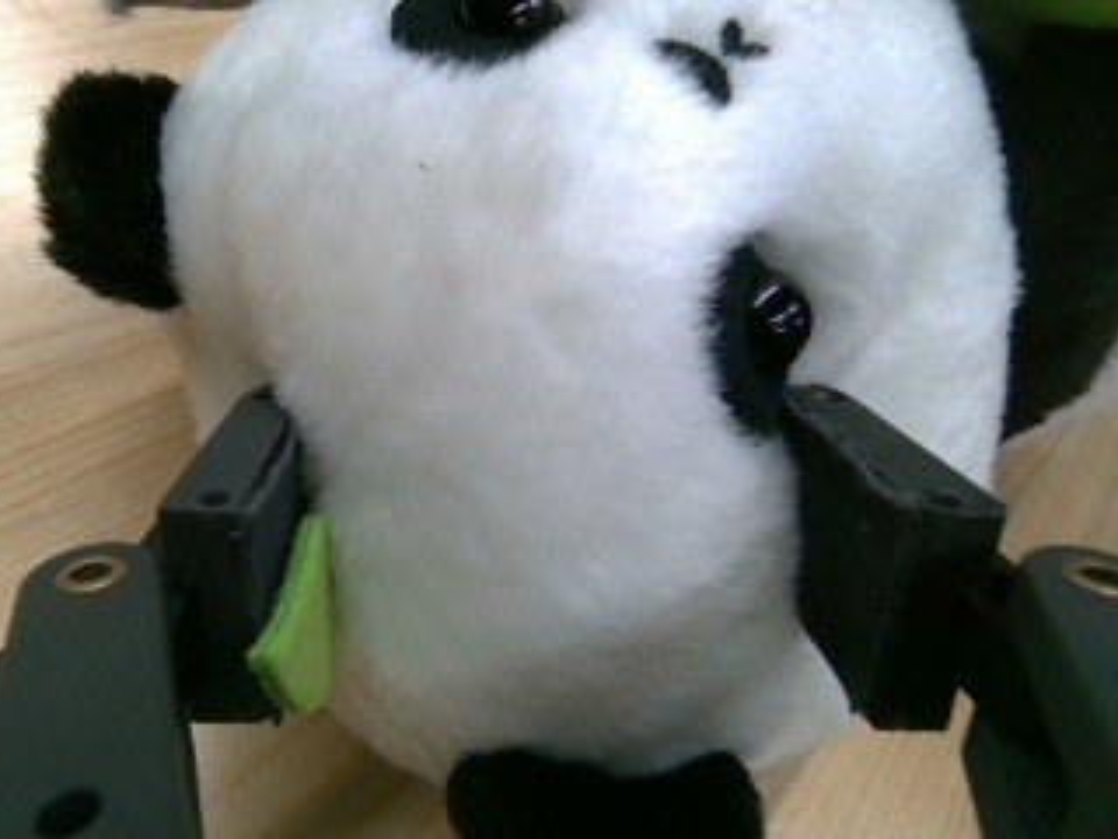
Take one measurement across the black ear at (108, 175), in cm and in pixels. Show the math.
Physical span ≈ 3.2 cm
Opposite edges: (107, 74), (110, 298)
Apparent span = √((110 - 107)² + (298 - 74)²) = 224 px
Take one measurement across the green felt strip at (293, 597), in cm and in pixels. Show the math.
Physical span ≈ 1.9 cm
Opposite edges: (287, 706), (298, 532)
Apparent span = √((298 - 287)² + (706 - 532)²) = 174 px
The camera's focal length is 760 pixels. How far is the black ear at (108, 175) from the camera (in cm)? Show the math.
Distance = focal length × physical span / apparent span = 760 × 3.2 / 224 = 10.9 cm
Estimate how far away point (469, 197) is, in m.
0.086
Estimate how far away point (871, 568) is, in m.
0.069
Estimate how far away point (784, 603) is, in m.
0.086
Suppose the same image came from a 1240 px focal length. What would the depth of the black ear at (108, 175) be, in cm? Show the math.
Distance = focal length × physical span / apparent span = 1240 × 3.2 / 224 = 17.7 cm
